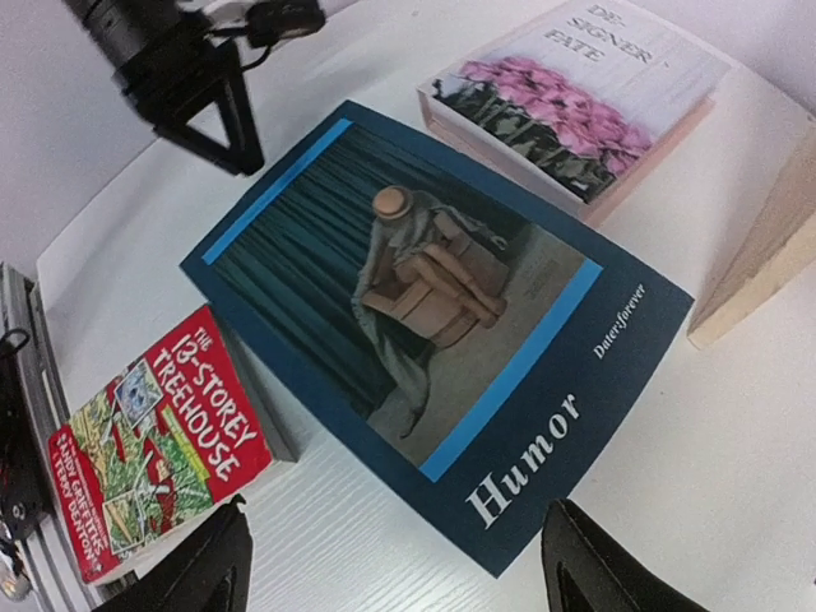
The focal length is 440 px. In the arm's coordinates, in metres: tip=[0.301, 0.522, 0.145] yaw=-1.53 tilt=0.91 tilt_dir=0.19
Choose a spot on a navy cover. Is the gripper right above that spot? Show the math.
Navy cover: at (434, 320)
Where the gripper would land: (441, 514)
Gap right in the picture ≈ 0.000 m
Gap up in the picture ≈ 0.095 m
Picture right, in the arm's axes = (cos(yaw), sin(yaw)) = (cos(-1.53), sin(-1.53)) = (0.041, -0.999)
Picture up, in the arm's axes = (-sin(yaw), cos(yaw)) = (0.999, 0.041)
Move = gap right × picture right + gap up × picture up = 0.000 × (0.041, -0.999) + 0.095 × (0.999, 0.041) = (0.095, 0.004) m
Target = tip + move = (0.301, 0.522) + (0.095, 0.004) = (0.396, 0.526) m
Length of the move = √(0.095² + 0.004²) = 0.095 m
Lined up (within 0.02 m)? 0.095 ≥ 0.02, so no
